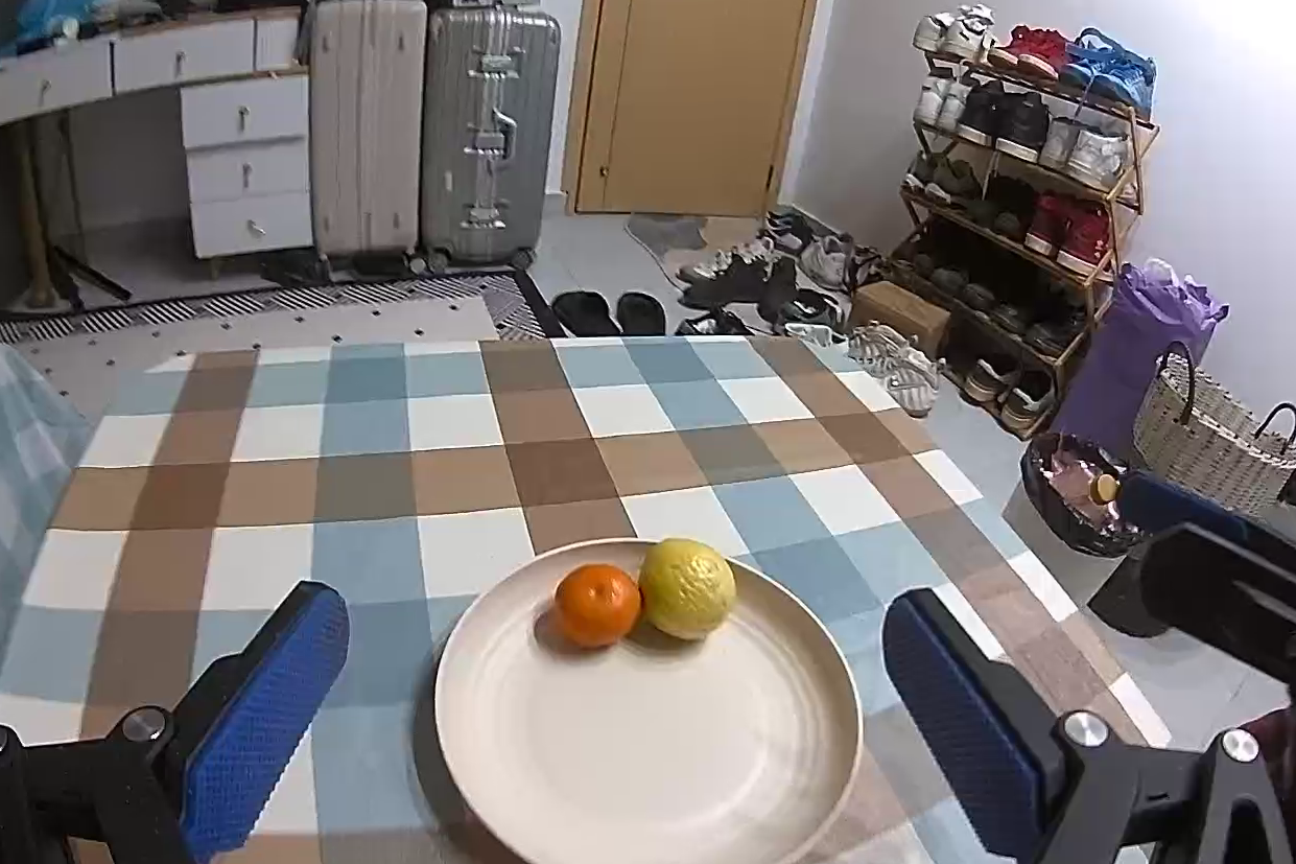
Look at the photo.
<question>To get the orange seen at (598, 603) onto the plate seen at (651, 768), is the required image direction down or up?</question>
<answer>Down</answer>
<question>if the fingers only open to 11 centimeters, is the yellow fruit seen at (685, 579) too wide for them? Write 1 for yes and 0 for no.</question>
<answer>0</answer>
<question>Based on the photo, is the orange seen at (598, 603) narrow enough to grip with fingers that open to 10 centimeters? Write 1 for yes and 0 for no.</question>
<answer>1</answer>
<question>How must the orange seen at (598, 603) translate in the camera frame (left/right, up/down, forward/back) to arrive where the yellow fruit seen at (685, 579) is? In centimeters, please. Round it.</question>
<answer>4 centimeters to the right / 1 centimeter up / 1 centimeter forward</answer>
